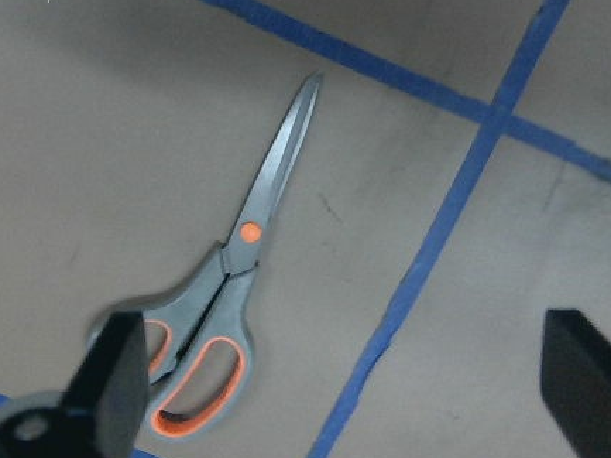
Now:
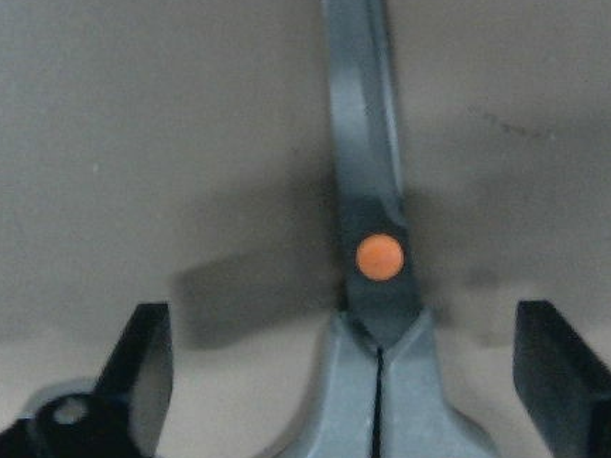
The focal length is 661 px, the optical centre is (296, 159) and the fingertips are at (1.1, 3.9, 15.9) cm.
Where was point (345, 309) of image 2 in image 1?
[224, 248]
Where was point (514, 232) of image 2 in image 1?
[311, 255]
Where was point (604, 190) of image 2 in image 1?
[355, 260]
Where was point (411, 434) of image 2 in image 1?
[221, 317]
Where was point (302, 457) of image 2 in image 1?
[168, 302]
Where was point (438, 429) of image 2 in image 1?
[233, 321]
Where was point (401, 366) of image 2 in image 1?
[234, 284]
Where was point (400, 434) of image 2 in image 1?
[217, 314]
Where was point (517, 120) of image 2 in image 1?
[334, 209]
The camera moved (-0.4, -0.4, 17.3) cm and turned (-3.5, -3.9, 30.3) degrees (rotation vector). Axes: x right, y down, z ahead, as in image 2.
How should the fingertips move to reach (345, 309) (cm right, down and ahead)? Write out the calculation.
Match in image 1: (224, 248)
Lens distortion: small
Without the rotation = (224, 248) rotated by (3.5, 3.9, -30.3) degrees = (311, 221)
Disparity in y = 221 − 309 = -88 px
Pixels from centre = 221 − 159 = 62 px
Depth = (focal length × move down − pixels from centre × move ahead) ÷ disparity = (661 × (-0.4) − 62 × 17.3) ÷ (-88) = (-264.4 − 1072.6) ÷ (-88) = -1337 ÷ (-88) = 15.2 cm
Right of the camera = (x − centre x) × depth ÷ focal length = (345 − 296) × 15.2 ÷ 661 = 1.1 cm
Down from the camera = (y − centre y) × depth ÷ focal length = (309 − 159) × 15.2 ÷ 661 = 3.4 cm
From the fingertips = (right, down, depth) − fingertips = (1.1, 3.4, 15.2) − (1.1, 3.9, 15.9) = (0.0, -0.5, -0.7) cm
Would closing now pinch that exact spot? yes
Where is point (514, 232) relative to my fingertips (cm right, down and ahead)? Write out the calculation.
Match in image 1: (311, 255)
Lens distortion: small
Without the rotation = (311, 255) rotated by (3.5, 3.9, -30.3) degrees = (390, 184)
Disparity in x = 390 − 514 = -124 px
Pixels from centre = 390 − 296 = 94 px
Depth = (focal length × move right − pixels from centre × move ahead) ÷ disparity = (661 × (-0.4) − 94 × 17.3) ÷ (-124) = (-264.4 − 1626.2) ÷ (-124) = -1890.6 ÷ (-124) = 15.2 cm
Right of the camera = (x − centre x) × depth ÷ focal length = (514 − 296) × 15.2 ÷ 661 = 5.0 cm
Down from the camera = (y − centre y) × depth ÷ focal length = (232 − 159) × 15.2 ÷ 661 = 1.7 cm
From the fingertips = (right, down, depth) − fingertips = (5.0, 1.7, 15.2) − (1.1, 3.9, 15.9) = (3.9, -2.2, -0.7) cm
Would closing now pinch that exact spot? no
